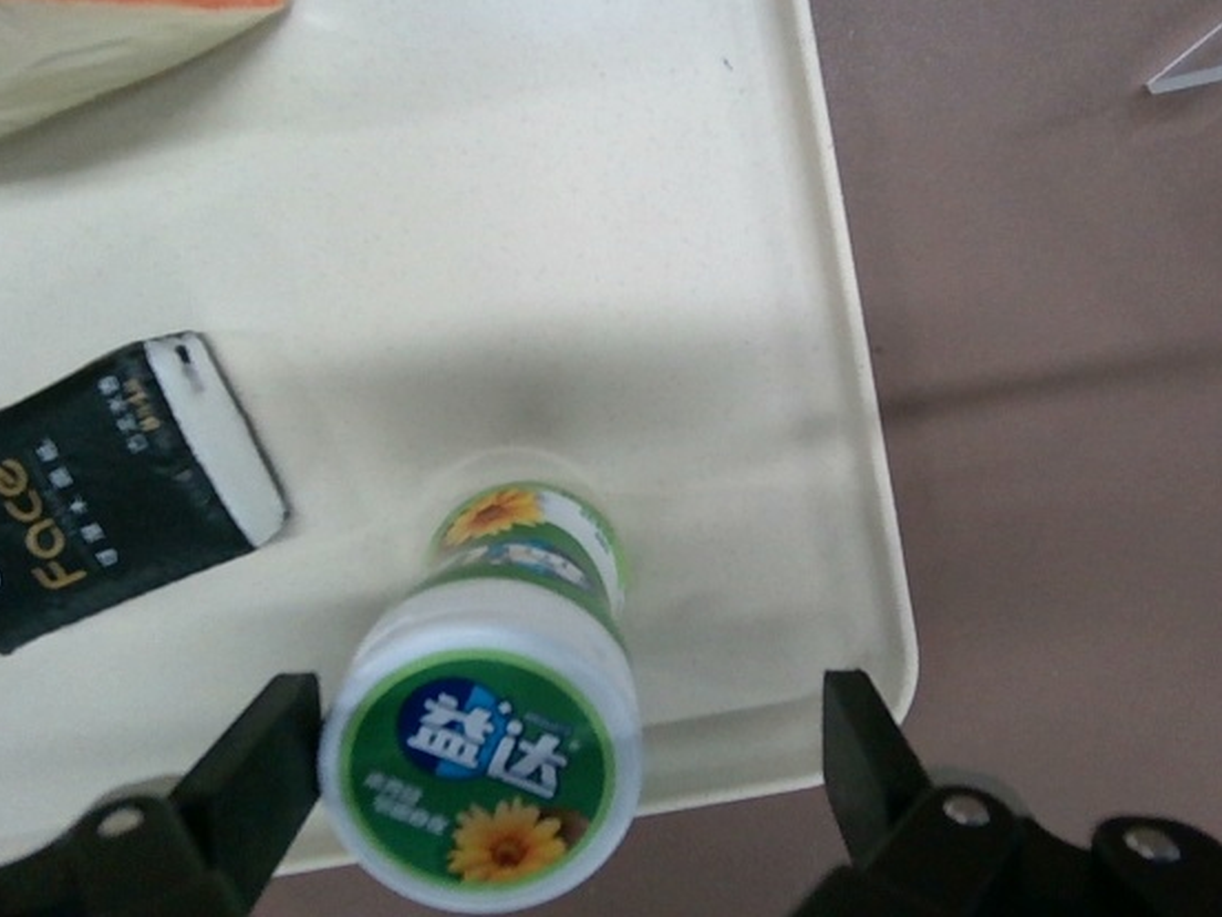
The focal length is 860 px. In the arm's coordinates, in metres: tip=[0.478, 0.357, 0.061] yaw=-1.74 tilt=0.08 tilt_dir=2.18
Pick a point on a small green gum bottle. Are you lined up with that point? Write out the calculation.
Small green gum bottle: pixel (485, 740)
Where the gripper would land: (580, 679)
Error right in the image ≈ -0.013 m
Error up in the image ≈ 0.001 m
Image right, in the arm's axes = (cos(yaw), sin(yaw)) = (cos(-1.74), sin(-1.74)) = (-0.168, -0.986)
Image up, in the arm's axes = (-sin(yaw), cos(yaw)) = (0.986, -0.168)
Move = error right · image right + error up · image up = -0.013 · (-0.168, -0.986) + 0.001 · (0.986, -0.168) = (0.003, 0.013) m
New position = tip + move = (0.478, 0.357) + (0.003, 0.013) = (0.481, 0.370) m
Distance to move = √(0.003² + 0.013²) = 0.013 m
Lined up (within 0.02 m)? 0.013 < 0.02, so yes
